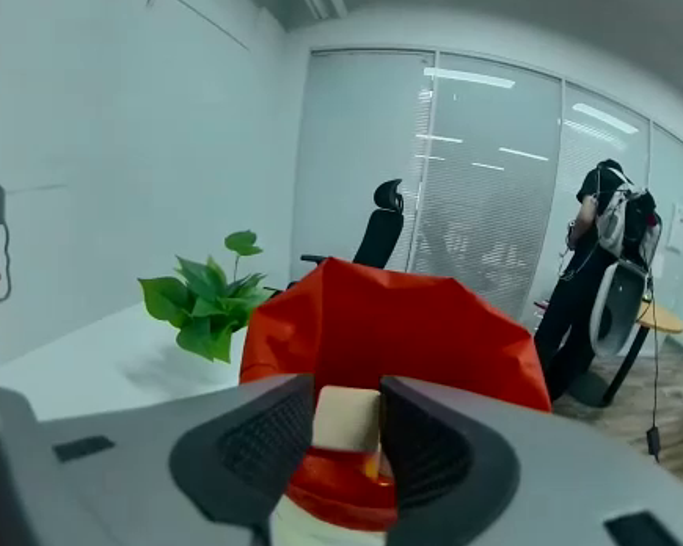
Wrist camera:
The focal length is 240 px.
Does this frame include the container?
yes

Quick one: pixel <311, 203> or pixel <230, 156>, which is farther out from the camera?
pixel <311, 203>

